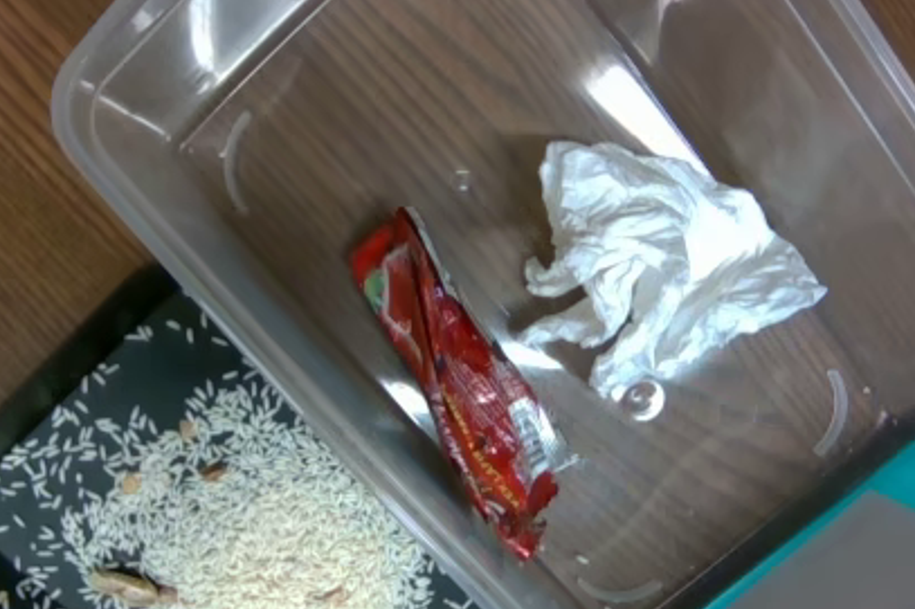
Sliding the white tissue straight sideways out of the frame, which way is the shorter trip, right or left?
Right.

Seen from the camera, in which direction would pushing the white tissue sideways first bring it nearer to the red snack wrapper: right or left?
Left.

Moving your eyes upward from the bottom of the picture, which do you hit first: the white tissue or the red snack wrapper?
The red snack wrapper.

